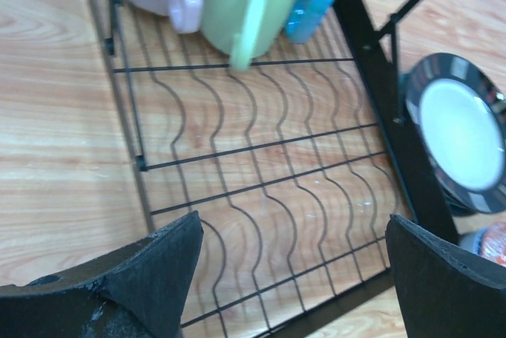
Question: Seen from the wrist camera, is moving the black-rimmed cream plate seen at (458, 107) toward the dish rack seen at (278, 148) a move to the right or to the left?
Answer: left

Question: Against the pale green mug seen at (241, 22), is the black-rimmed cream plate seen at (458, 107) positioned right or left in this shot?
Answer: right

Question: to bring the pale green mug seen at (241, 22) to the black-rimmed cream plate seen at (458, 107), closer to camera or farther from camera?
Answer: farther

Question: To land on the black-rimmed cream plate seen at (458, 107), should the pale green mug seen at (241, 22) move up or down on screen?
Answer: down

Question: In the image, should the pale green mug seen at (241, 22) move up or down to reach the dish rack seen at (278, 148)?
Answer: down

